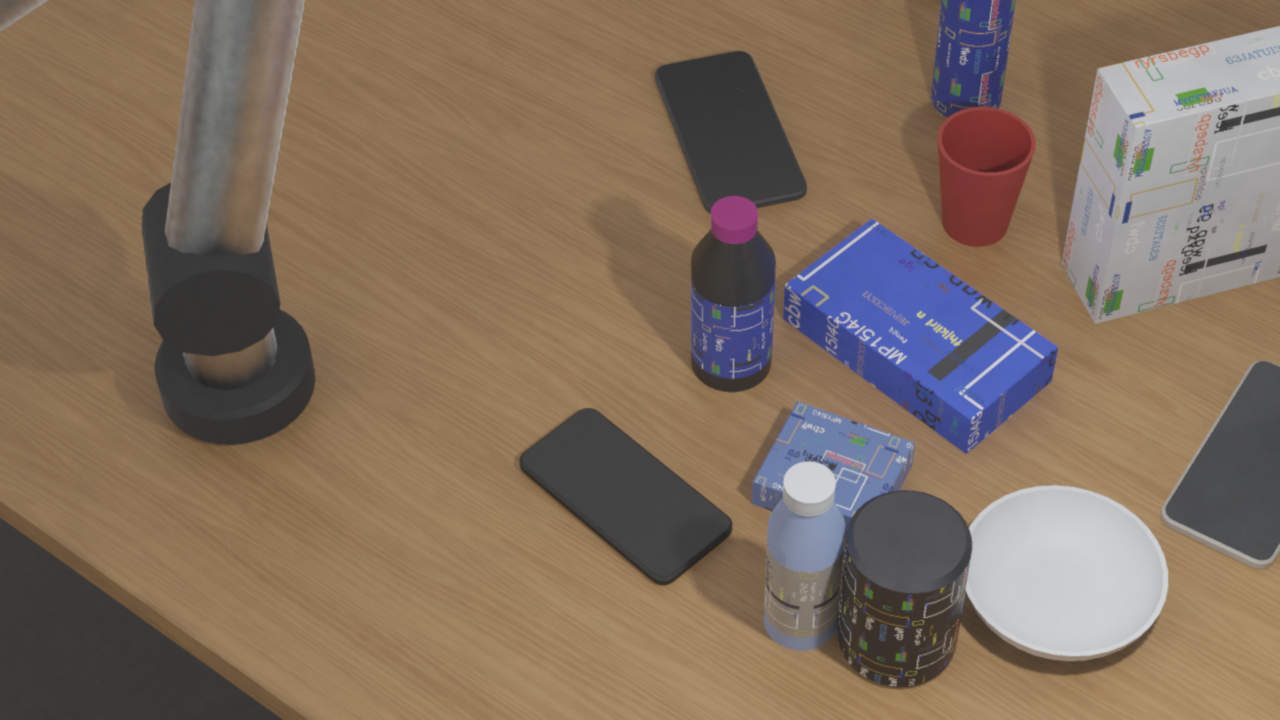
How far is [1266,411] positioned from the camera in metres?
1.52

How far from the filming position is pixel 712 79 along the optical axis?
1.73 m

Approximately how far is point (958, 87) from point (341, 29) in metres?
0.49

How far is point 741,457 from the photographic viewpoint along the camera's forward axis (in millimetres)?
1510

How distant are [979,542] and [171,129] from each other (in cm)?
69.8

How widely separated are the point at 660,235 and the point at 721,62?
0.589 ft

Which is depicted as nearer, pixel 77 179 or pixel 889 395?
pixel 889 395

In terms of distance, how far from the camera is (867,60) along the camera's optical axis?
1.75 m

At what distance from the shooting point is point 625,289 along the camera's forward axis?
5.275 ft

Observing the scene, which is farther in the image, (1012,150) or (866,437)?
(1012,150)

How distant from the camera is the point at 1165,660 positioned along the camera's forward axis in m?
1.40

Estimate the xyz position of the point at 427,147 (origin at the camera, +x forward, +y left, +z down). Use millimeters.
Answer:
(1702, 159, -159)

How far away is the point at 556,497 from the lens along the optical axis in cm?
148.5

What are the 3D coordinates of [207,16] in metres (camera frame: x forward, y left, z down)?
(1.289, 0.245, -0.195)

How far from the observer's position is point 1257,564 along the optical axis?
144.1 cm

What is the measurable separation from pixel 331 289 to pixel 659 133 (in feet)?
0.92
